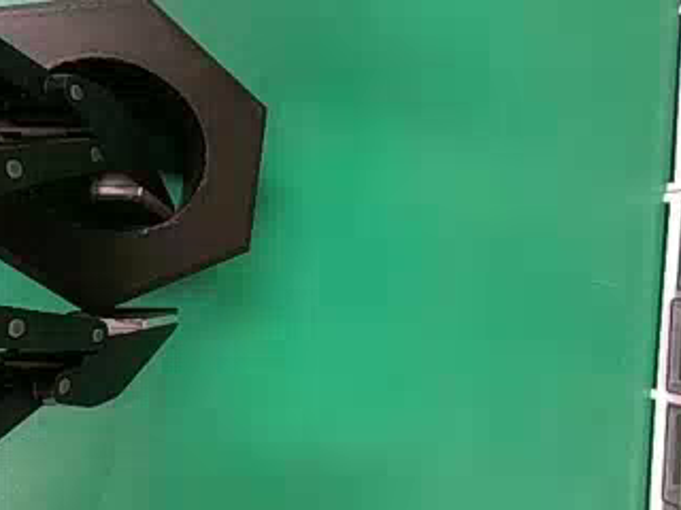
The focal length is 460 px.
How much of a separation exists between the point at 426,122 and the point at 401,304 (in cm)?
11.0

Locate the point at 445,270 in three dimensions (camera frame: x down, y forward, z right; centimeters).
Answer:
(1.0, 27.2, 6.3)

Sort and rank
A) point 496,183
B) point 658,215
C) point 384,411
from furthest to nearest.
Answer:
point 658,215, point 496,183, point 384,411

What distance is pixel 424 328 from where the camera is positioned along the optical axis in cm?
26.8

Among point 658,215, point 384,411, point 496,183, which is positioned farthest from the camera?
point 658,215

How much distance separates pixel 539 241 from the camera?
0.956 ft

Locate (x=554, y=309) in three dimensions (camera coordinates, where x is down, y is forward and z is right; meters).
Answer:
(0.036, 0.293, 0.140)

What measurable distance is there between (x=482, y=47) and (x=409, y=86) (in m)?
0.059

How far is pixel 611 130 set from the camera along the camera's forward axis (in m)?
0.312

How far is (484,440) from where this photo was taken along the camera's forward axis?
27.5cm

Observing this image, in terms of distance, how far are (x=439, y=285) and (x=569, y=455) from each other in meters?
0.148

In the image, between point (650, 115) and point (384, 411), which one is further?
point (650, 115)

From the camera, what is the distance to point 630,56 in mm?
320

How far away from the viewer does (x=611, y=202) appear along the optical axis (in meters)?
0.310

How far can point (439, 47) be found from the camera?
0.278 metres

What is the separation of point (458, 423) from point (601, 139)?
0.216 meters

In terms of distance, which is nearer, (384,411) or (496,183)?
(384,411)

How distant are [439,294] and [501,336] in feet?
0.167

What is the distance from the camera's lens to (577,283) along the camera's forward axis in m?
0.299

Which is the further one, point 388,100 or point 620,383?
point 620,383

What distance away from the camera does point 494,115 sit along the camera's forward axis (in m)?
0.286

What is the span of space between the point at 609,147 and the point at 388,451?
25.2cm

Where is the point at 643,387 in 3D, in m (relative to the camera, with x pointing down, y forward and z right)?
(0.095, 0.312, 0.216)
